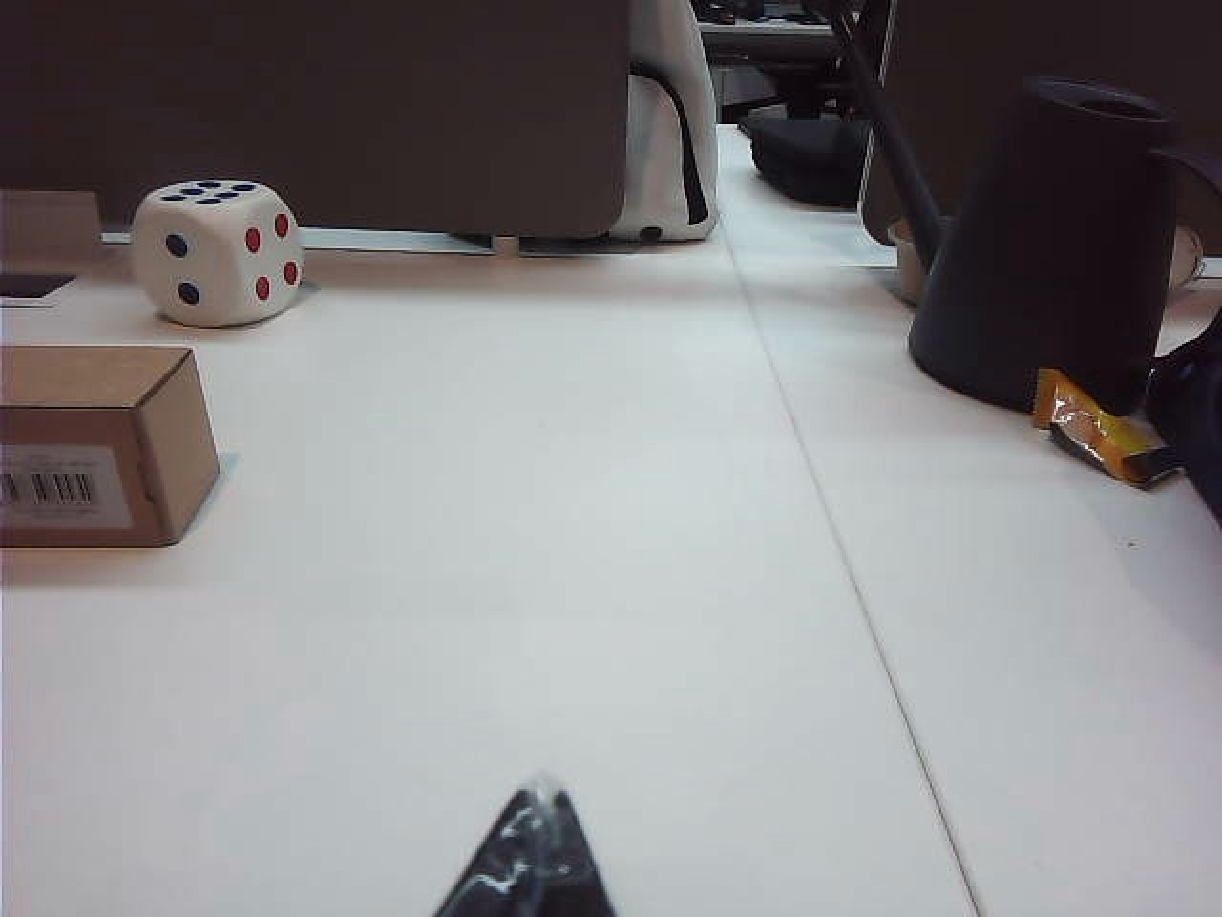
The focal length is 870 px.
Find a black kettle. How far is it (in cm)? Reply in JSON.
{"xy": [1051, 262], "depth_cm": 49.0}
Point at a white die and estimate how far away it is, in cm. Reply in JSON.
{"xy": [214, 239], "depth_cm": 55.8}
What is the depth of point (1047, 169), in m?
0.479
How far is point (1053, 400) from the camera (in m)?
0.494
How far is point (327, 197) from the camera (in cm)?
72.2
